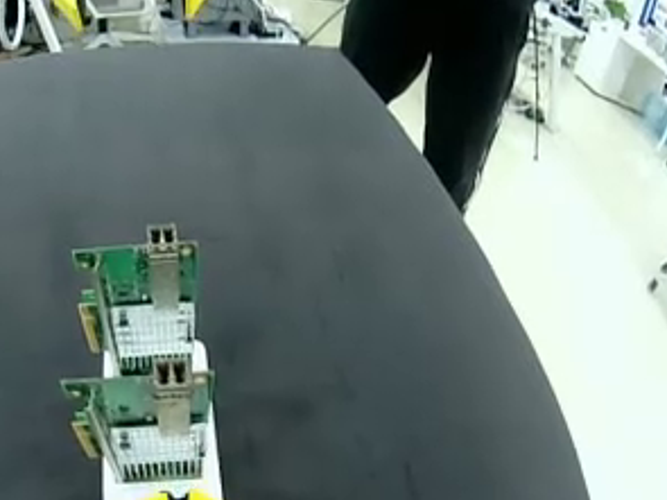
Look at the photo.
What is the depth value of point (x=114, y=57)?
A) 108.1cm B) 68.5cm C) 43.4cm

B) 68.5cm

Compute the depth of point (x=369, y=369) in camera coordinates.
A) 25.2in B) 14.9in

B) 14.9in

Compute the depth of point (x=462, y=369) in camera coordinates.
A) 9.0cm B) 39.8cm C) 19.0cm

B) 39.8cm

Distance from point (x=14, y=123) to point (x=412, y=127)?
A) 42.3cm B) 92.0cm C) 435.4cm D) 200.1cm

D) 200.1cm

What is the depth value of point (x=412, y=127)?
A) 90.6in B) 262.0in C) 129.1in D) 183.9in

A) 90.6in

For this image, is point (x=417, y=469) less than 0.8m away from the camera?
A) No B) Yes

B) Yes

